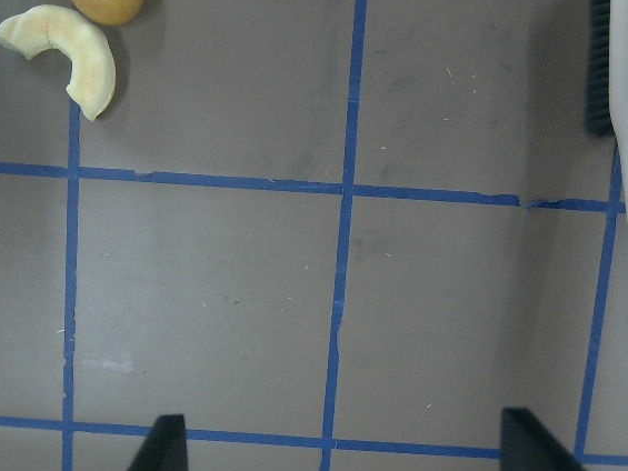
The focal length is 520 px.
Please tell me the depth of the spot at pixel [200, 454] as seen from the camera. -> I'd estimate 48.4 cm.
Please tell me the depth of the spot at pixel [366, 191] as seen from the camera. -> I'd estimate 46.0 cm.
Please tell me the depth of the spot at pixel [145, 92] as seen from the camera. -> I'd estimate 44.8 cm.
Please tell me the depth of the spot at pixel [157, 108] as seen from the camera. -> I'd estimate 45.0 cm.
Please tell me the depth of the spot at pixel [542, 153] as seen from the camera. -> I'd estimate 45.8 cm.
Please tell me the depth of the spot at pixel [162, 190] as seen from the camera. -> I'd estimate 45.7 cm.
